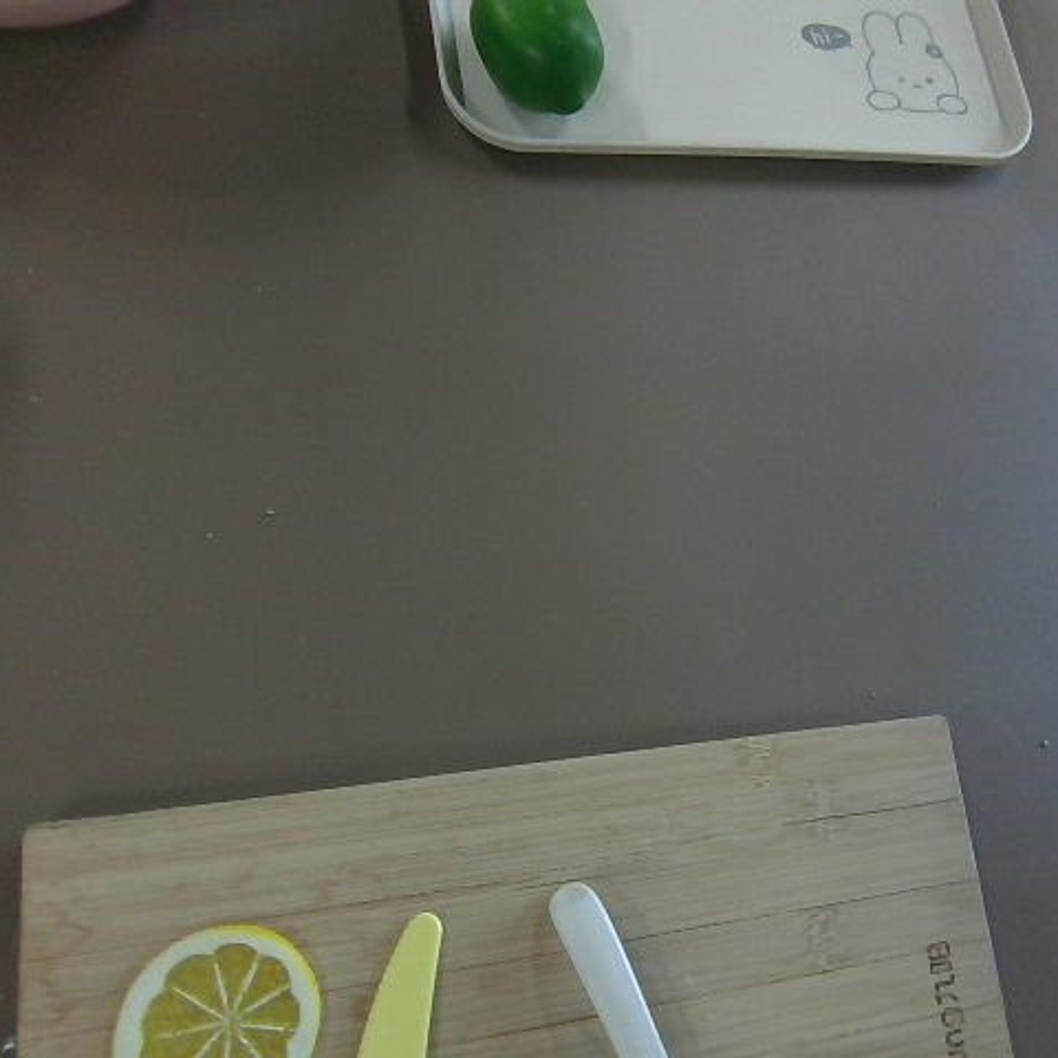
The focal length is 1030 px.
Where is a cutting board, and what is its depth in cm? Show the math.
Position in the image: (787, 887)
Edge pixels: (23, 888), (977, 888)
Apparent size = 977 - 23 = 954 px
Real size ~ 33.0 cm
Distance from the camera = focal length * real size / apparent size = 1030 * 33.0 / 954 = 35.6 cm
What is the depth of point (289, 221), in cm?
41.5
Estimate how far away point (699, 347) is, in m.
0.45
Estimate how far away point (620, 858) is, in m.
0.36
